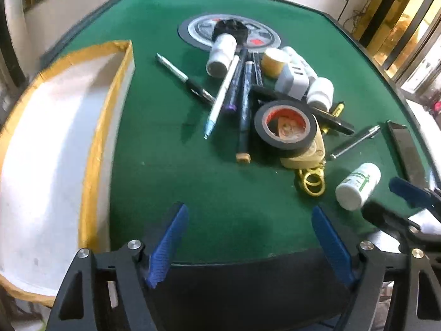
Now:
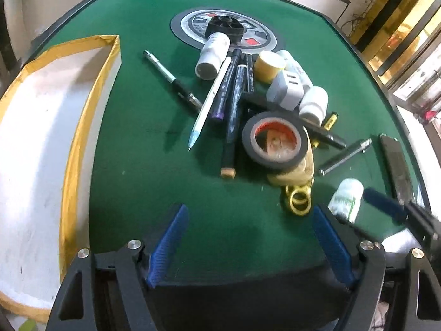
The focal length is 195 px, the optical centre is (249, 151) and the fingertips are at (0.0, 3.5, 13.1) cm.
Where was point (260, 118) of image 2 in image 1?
[270, 106]
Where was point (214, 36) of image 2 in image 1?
[221, 37]
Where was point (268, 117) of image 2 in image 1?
[277, 105]
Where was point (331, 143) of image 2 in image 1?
[340, 129]
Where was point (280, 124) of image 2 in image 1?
[290, 111]
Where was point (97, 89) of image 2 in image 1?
[115, 91]
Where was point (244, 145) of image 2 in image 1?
[257, 131]
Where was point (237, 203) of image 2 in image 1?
[252, 186]
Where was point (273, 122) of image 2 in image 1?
[283, 109]
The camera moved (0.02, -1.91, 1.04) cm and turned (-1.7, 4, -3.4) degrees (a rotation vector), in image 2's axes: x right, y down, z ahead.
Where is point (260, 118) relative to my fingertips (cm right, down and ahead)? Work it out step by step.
Match in image 1: (270, 106)
Lens distortion: small
Corrected for the turn = (270, 106) rotated by (1.7, -4, 3.4) degrees = (259, 101)
Disparity in y = 101 − 118 = -17 px
Pixels from centre = 101 − 151 = -50 px
Depth = (focal length × move down − pixels from centre × move ahead) ÷ disparity = (195 × (-1.91) − (-50) × 1.04) ÷ (-17) = (-372.45 − (-52)) ÷ (-17) = -320.45 ÷ (-17) = 18.8 cm
Right of the camera = (x − centre x) × depth ÷ focal length = (260 − 249) × 18.8 ÷ 195 = 1.1 cm
Down from the camera = (y − centre y) × depth ÷ focal length = (118 − 151) × 18.8 ÷ 195 = -3.2 cm
Offset = (right, down, depth) − fingertips = (1.1, -3.2, 18.8) − (0.0, 3.5, 13.1) = (1.1, -6.7, 5.7) cm
Would closing now pinch that exact spot? no
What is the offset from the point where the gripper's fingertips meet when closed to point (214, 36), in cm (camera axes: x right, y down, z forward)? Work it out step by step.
Match in image 1: (221, 37)
Lens distortion: large, but it has little effect on this depth
Corrected for the turn = (221, 37) rotated by (1.7, -4, 3.4) degrees = (214, 26)
Disparity in y = 26 − 36 = -10 px
Pixels from centre = 26 − 151 = -125 px
Depth = (focal length × move down − pixels from centre × move ahead) ÷ disparity = (195 × (-1.91) − (-125) × 1.04) ÷ (-10) = (-372.45 − (-130)) ÷ (-10) = -242.45 ÷ (-10) = 24.2 cm
Right of the camera ≈ -5.0 cm
Down from the camera ≈ -16.5 cm
Offset = (right, down, depth) − fingertips = (-5.0, -16.5, 24.2) − (0.0, 3.5, 13.1) = (-5.0, -20.0, 11.1) cm
Would closing now pinch that exact spot? no
